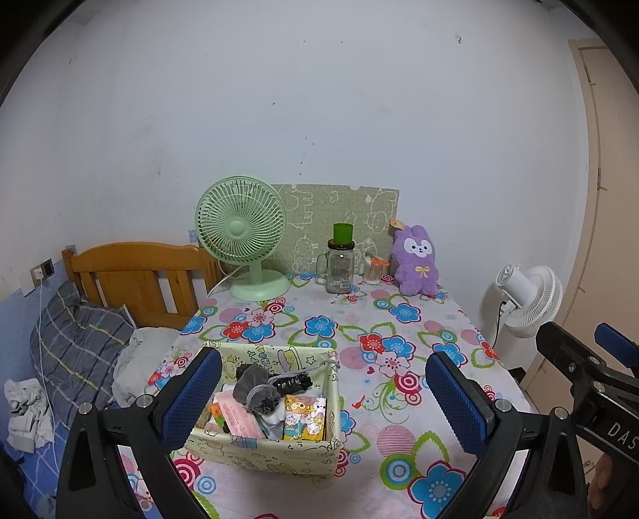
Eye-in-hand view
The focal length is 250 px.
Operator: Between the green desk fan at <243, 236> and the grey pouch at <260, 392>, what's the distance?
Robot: They're about 36.0 centimeters apart.
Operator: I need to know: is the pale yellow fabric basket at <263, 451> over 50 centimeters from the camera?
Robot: No
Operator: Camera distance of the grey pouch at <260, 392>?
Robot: About 25.9 centimeters from the camera.
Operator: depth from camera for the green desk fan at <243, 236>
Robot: Roughly 51.9 centimeters.
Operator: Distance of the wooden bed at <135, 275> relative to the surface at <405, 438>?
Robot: About 101.1 centimeters, straight-line.
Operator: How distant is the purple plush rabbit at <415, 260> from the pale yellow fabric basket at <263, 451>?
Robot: Roughly 61.5 centimeters in a straight line.
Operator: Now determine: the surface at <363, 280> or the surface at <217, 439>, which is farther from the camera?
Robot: The surface at <363, 280> is farther.
